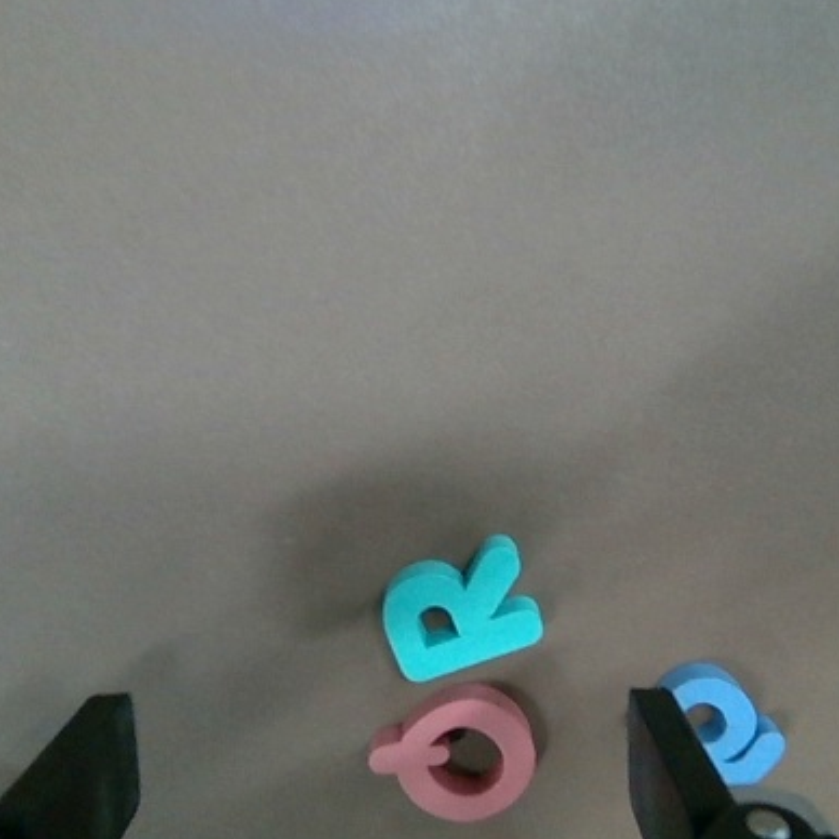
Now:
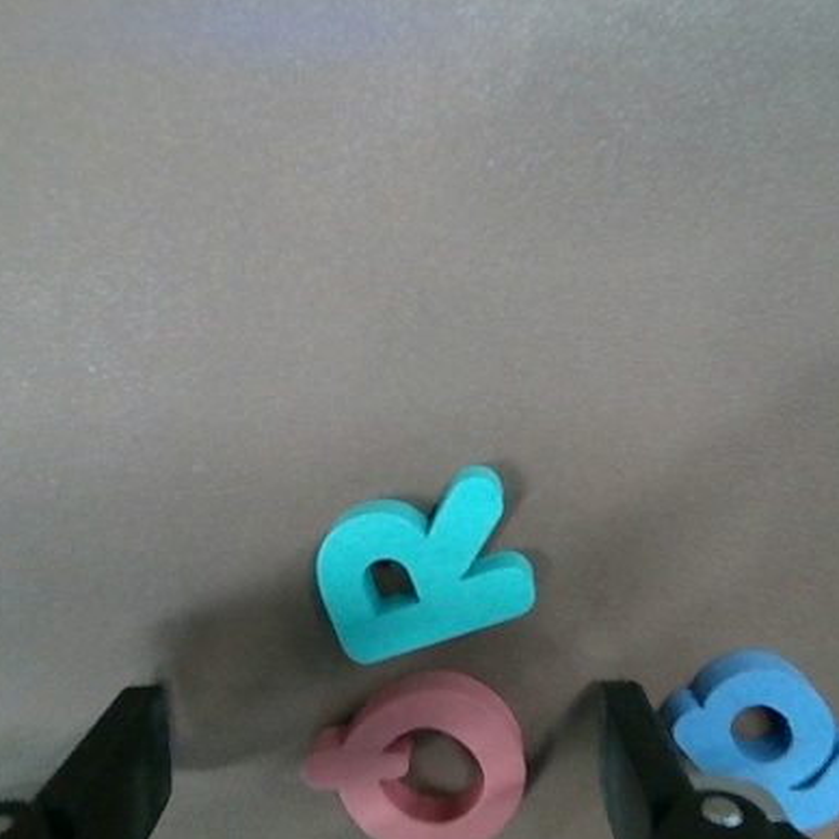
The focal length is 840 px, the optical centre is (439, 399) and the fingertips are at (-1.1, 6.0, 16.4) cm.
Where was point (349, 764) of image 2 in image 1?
[404, 755]
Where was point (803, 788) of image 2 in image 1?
[734, 760]
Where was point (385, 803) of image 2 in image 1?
[431, 782]
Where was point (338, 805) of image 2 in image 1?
[396, 784]
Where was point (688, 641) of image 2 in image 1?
[652, 655]
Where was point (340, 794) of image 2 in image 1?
[398, 777]
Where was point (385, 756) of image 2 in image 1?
[431, 748]
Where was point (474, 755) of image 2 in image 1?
[497, 745]
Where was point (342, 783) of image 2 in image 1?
[399, 769]
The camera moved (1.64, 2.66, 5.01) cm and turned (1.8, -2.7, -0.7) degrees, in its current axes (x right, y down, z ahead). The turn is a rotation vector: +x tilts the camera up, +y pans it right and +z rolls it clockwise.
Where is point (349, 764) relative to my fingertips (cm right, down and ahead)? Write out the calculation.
Same point in image 1: (404, 755)
Lens distortion: small
With the camera's turn undone = (404, 755) rotated by (-1.8, 2.7, 0.7) degrees = (439, 786)
Disparity in x = 439 - 349 = 90 px
Pixels from centre = 439 - 439 = 0 px
Depth = (focal length * move right - pixels from centre * move ahead) / disparity = (840 * 1.64 - 0 * 5.01) / 90 = (1377.6 - 0) / 90 = 1377.6 / 90 = 15.3 cm
Right of the camera = (x - centre x) * depth / focal length = (349 - 439) * 15.3 / 840 = -1.6 cm
Down from the camera = (y - centre y) * depth / focal length = (764 - 399) * 15.3 / 840 = 6.6 cm
Offset = (right, down, depth) - fingertips = (-1.6, 6.6, 15.3) - (-1.1, 6.0, 16.4) = (-0.5, 0.6, -1.1) cm
If I closed now, would that point be between the fingertips? yes
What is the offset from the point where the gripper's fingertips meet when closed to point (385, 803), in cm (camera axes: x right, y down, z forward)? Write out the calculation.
Same point in image 1: (431, 782)
Lens distortion: small
With the camera's turn undone = (431, 782) rotated by (-1.8, 2.7, 0.7) degrees = (466, 815)
Disparity in x = 466 - 385 = 81 px
Pixels from centre = 466 - 439 = 27 px
Depth = (focal length * move right - pixels from centre * move ahead) / disparity = (840 * 1.64 - 27 * 5.01) / 81 = (1377.6 - 135.27) / 81 = 1242.33 / 81 = 15.3 cm
Right of the camera = (x - centre x) * depth / focal length = (385 - 439) * 15.3 / 840 = -1.0 cm
Down from the camera = (y - centre y) * depth / focal length = (803 - 399) * 15.3 / 840 = 7.4 cm
Offset = (right, down, depth) - fingertips = (-1.0, 7.4, 15.3) - (-1.1, 6.0, 16.4) = (0.1, 1.4, -1.1) cm
If I closed now, would that point be between the fingertips? maybe
